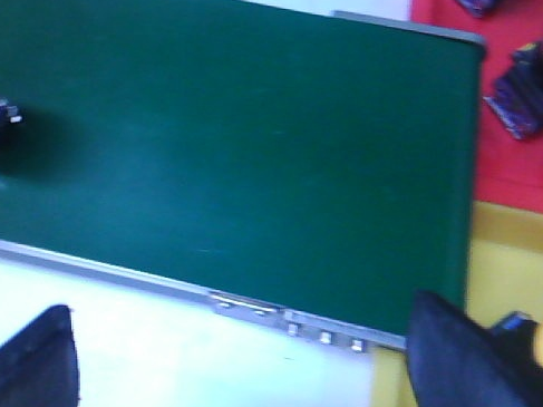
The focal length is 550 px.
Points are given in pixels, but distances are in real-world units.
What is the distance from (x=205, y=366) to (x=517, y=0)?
31.4 centimetres

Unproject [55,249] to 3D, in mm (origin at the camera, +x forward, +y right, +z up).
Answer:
(241, -97, -20)

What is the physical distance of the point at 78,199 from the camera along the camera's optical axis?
0.248 meters

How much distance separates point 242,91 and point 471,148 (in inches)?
4.45

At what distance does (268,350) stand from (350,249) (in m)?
0.088

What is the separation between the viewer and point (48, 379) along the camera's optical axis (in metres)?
0.095

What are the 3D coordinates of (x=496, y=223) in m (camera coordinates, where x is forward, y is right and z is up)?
(0.312, 0.123, -0.011)

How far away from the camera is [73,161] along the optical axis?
0.253m

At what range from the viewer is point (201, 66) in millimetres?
272

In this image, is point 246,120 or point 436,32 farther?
point 436,32

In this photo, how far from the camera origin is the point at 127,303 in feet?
1.003

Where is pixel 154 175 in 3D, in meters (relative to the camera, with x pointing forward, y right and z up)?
(0.254, -0.055, 0.013)

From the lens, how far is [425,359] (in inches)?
4.25

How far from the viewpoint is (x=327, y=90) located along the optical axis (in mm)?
273

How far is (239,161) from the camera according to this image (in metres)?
0.260

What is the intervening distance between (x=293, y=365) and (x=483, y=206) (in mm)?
133

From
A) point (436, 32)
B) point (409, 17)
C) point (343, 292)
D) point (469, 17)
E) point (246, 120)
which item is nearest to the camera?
point (343, 292)

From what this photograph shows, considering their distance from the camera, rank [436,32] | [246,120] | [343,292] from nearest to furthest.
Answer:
1. [343,292]
2. [246,120]
3. [436,32]

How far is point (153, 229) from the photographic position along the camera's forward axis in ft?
0.811

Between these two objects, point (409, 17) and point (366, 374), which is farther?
point (409, 17)

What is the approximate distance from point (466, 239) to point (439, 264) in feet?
0.059

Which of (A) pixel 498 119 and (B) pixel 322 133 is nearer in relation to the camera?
(B) pixel 322 133

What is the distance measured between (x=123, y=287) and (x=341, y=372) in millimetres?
130
